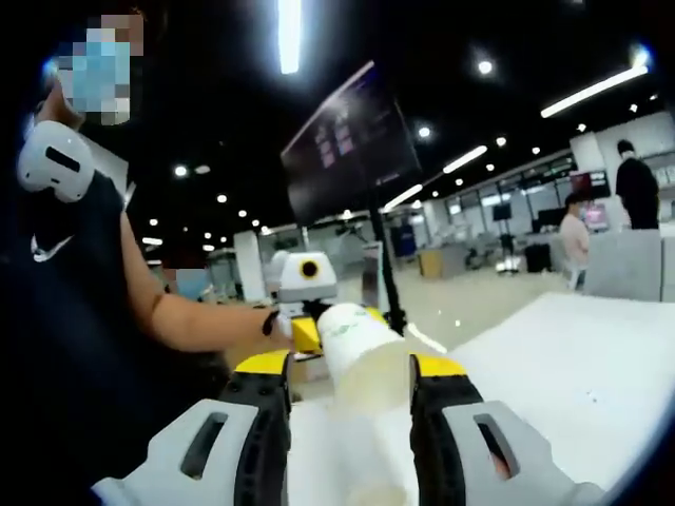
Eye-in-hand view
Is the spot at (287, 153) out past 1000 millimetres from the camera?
no

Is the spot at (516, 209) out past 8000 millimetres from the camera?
no

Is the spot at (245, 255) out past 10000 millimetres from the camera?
no

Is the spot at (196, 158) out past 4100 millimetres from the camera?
no

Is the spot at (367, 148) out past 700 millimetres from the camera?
no

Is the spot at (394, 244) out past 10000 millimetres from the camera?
no

